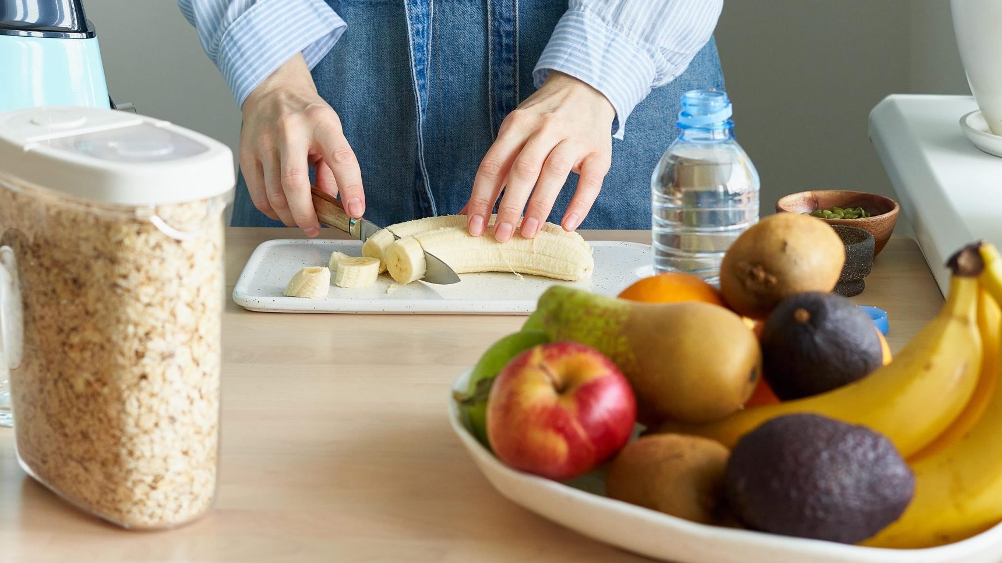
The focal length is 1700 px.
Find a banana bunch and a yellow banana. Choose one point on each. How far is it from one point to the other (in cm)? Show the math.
Banana bunch: at (958, 404), depth ≈ 84.0 cm
Yellow banana: at (894, 385), depth ≈ 83.7 cm
Gap in the image plane ≈ 3.4 cm
Depth gap = 84.0 − 83.7 = 0.3 cm
Straight-line distance = √(gap in the image plane² + depth gap²) = √(3.4² + 0.3²) = 3.4 cm
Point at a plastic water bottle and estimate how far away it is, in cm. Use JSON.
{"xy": [703, 188], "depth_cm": 137.7}
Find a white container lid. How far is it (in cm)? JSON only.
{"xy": [105, 156], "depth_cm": 84.4}
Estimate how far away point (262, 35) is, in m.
1.541
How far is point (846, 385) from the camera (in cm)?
85.8
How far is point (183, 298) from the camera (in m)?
0.858
